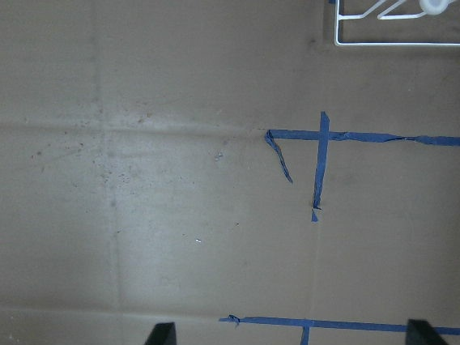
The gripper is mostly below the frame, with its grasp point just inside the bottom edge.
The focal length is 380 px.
Is the rack at column 422, row 31 leftward or rightward of the gripper? right
Determine the vertical component, in the gripper camera image, of the rack at column 422, row 31's offset from the gripper's pointing line. Use cm. 19.9 up
Would the hand remain short of the rack at column 422, row 31 following a 40 centimeters forward move along its axis? Reply YES or NO. NO.
